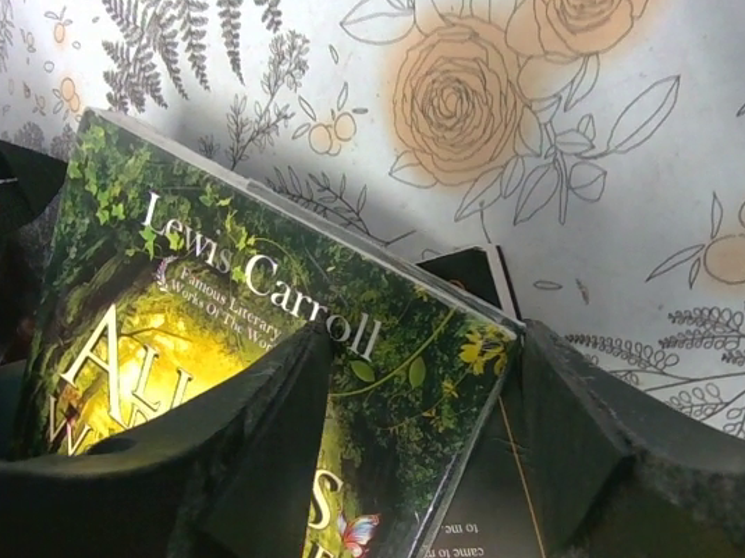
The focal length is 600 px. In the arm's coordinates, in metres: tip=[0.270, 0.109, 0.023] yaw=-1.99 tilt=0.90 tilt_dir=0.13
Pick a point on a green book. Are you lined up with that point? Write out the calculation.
Green book: at (198, 267)
Going straight down, the gripper lands at: (424, 335)
Gap right in the picture ≈ -0.062 m
Gap up in the picture ≈ 0.015 m
Picture right, in the arm's axes = (cos(yaw), sin(yaw)) = (cos(-1.99), sin(-1.99)) = (-0.407, -0.913)
Picture up, in the arm's axes = (-sin(yaw), cos(yaw)) = (0.913, -0.407)
Move = gap right × picture right + gap up × picture up = -0.062 × (-0.407, -0.913) + 0.015 × (0.913, -0.407) = (0.039, 0.051) m
New position = tip + move = (0.270, 0.109) + (0.039, 0.051) = (0.309, 0.160) m
Distance to move = √(0.039² + 0.051²) = 0.064 m
Lined up (within 0.02 m)? 0.064 ≥ 0.02, so no
